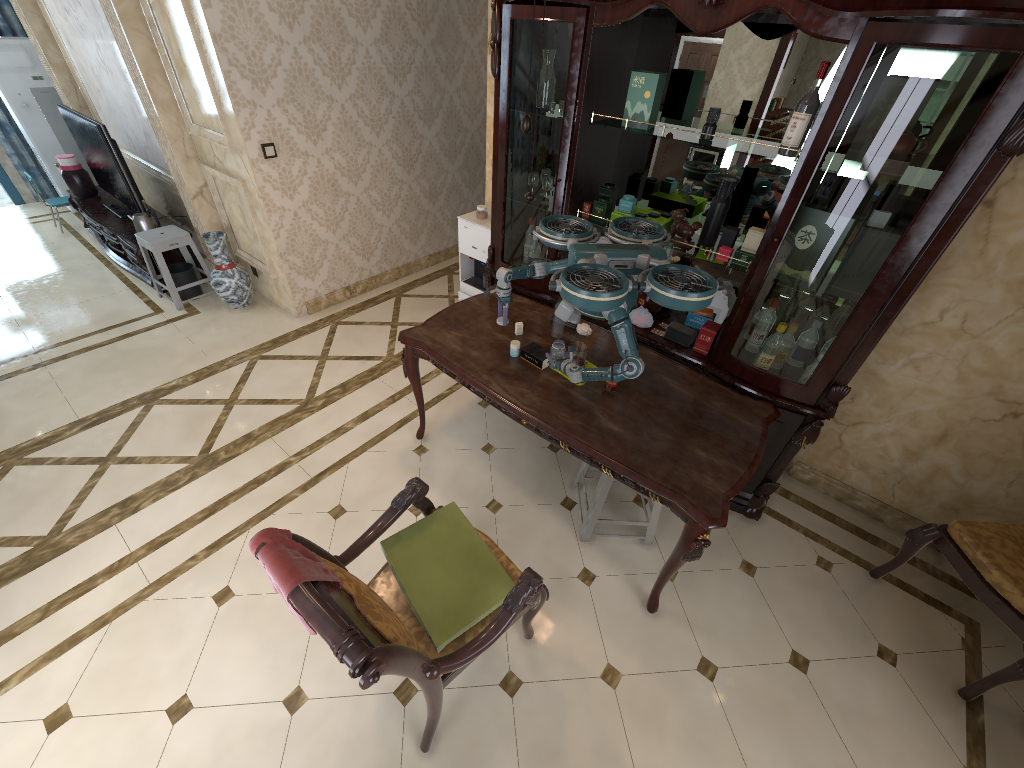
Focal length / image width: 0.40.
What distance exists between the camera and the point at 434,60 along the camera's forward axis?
141.95 inches

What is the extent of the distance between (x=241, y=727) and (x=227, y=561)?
72.4cm

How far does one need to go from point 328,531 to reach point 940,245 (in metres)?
2.766

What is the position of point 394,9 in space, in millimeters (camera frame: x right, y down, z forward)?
(-871, -2776, 3181)

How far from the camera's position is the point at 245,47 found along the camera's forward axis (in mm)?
2615

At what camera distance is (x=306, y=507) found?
2296 millimetres

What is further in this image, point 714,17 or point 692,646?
point 692,646

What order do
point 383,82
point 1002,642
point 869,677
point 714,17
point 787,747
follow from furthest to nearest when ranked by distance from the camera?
point 383,82 → point 1002,642 → point 869,677 → point 787,747 → point 714,17

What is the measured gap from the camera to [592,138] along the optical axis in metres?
2.135

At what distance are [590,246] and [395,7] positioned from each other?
9.692 ft

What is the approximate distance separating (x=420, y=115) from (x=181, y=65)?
65.70 inches

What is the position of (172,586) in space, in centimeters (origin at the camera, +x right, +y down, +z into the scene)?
(-154.2, 92.0, 195.0)

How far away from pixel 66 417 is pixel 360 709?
2.654 meters

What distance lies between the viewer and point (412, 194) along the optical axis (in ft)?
13.228

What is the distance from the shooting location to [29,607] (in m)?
1.851

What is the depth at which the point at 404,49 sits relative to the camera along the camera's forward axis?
132.67 inches

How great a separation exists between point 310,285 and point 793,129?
11.261 feet

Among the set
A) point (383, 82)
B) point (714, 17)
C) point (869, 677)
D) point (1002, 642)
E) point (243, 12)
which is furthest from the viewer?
point (383, 82)

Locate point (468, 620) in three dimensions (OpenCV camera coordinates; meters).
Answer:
(-0.140, 0.761, 1.381)

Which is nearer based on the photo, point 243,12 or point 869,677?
point 869,677

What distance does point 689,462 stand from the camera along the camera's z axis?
5.449ft

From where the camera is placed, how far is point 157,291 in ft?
12.395

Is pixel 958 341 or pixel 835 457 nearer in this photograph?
pixel 958 341
